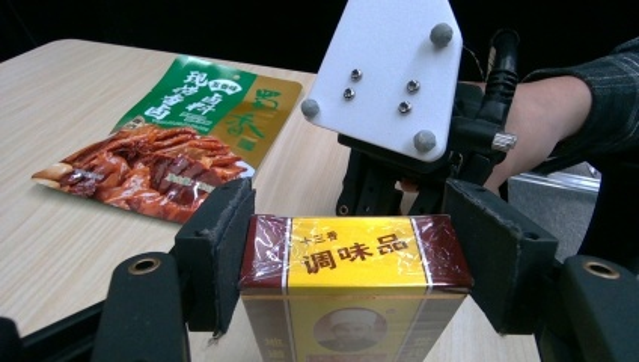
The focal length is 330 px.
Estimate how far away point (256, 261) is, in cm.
7.6
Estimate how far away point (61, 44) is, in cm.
45.8
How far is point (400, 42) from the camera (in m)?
0.115
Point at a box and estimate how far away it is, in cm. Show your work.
Location: (356, 282)
Edges: (240, 288), (470, 288)
Size in the image = 470 - 240 = 230 px
Real size ≈ 5.2 cm
Distance = focal length × real size / size in the image = 330 × 5.2 / 230 = 7.5 cm
